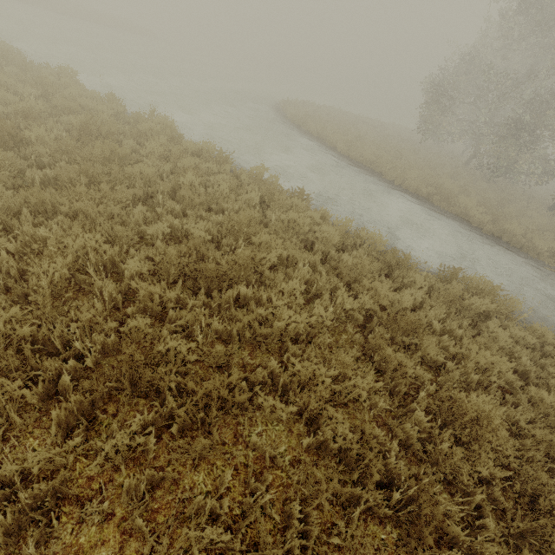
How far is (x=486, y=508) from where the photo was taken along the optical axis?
2959 millimetres

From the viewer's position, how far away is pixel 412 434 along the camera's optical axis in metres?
3.35

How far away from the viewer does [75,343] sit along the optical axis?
2865 mm

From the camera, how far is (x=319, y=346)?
421 cm

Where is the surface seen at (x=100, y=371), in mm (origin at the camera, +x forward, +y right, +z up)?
(3086, -1972, -1046)

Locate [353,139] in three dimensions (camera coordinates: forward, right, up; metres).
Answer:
(16.44, 4.49, 8.19)

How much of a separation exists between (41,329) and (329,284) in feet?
13.7

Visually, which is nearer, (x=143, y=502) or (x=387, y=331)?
(x=143, y=502)

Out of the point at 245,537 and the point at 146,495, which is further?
the point at 245,537

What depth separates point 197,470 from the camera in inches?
104

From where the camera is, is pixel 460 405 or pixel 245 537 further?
pixel 460 405

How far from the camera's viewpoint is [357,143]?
16.9m

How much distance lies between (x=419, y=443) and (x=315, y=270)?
3.32 metres

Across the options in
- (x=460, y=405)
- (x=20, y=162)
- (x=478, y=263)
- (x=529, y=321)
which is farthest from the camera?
(x=478, y=263)

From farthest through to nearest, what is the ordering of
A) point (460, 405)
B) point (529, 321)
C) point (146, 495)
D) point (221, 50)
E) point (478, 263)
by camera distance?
point (221, 50), point (478, 263), point (529, 321), point (460, 405), point (146, 495)

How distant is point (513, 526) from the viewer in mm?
2938

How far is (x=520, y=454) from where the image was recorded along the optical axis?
3.54m

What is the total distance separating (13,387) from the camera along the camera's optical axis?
2240 millimetres

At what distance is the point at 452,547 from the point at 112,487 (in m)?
3.30

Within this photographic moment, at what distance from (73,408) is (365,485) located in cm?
289

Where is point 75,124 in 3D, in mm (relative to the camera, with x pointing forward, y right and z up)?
(6586, -4806, 3633)

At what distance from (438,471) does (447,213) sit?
1183cm

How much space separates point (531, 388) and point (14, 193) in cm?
855
